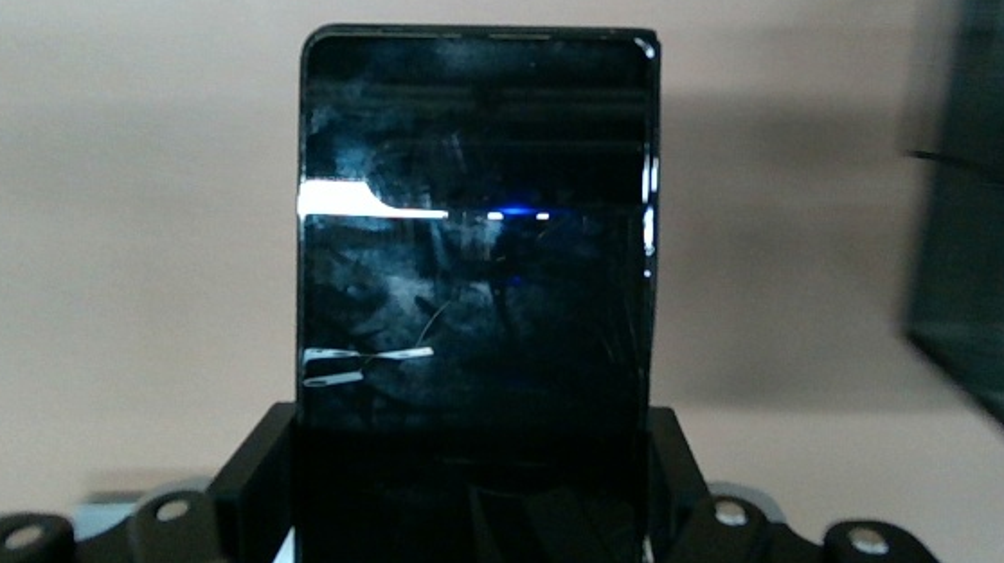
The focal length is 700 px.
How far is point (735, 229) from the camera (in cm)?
37.3
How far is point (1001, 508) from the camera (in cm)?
41.8
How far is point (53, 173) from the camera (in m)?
0.363
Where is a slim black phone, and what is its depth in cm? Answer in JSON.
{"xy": [481, 160], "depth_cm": 14.4}
